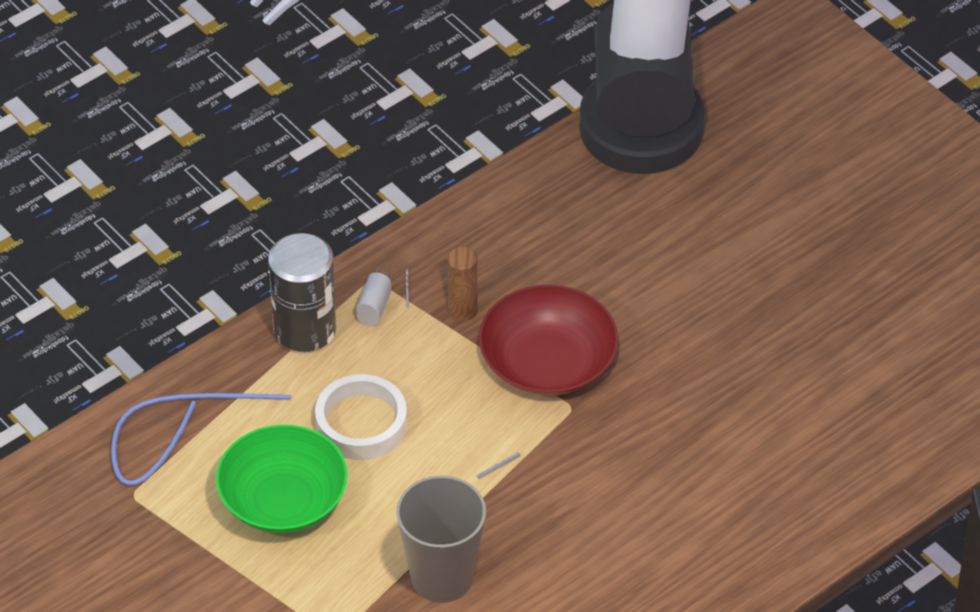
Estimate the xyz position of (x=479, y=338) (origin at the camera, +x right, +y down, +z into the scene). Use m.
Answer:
(-0.011, 0.034, 3.984)

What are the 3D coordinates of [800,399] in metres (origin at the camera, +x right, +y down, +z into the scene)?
(0.321, 0.097, 3.981)

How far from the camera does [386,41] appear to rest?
5.402 m

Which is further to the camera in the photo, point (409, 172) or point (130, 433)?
point (409, 172)

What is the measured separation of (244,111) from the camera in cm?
531.7

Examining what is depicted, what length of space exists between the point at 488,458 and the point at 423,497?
0.158m

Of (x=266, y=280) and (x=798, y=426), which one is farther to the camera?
(x=266, y=280)

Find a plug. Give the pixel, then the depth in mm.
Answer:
(374, 298), 4020 mm

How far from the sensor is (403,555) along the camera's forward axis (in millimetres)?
3851

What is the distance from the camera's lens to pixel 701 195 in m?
4.163

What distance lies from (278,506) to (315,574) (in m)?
0.090

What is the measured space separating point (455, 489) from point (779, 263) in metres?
0.518

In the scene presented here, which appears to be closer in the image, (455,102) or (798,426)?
(798,426)

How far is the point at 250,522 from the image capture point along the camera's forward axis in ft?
12.562

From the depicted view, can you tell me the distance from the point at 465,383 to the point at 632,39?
41.0 cm

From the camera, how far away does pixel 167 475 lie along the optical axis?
12.846 ft

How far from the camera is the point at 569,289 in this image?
4027 millimetres

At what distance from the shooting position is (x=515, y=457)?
12.881 feet

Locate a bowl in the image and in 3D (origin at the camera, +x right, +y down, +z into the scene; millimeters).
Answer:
(548, 339), at (61, 35, 4026)
